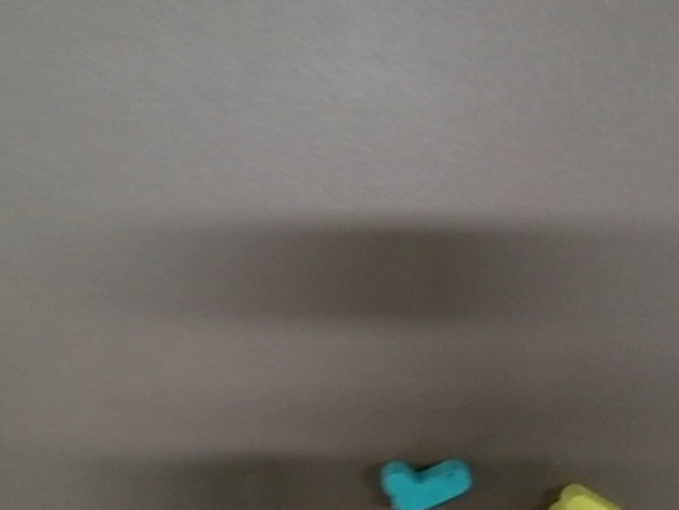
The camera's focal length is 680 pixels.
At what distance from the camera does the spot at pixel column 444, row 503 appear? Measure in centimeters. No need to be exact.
Its depth is about 22cm.
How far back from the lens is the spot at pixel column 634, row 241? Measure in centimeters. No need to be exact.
Somewhere near 20cm.
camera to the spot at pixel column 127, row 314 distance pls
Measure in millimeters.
Approximately 214mm.
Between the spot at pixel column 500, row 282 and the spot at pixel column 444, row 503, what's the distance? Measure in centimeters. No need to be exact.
Roughly 8cm in a straight line.
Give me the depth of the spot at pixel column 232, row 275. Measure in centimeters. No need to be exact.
It's 21cm away.
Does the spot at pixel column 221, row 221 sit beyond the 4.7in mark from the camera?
Yes
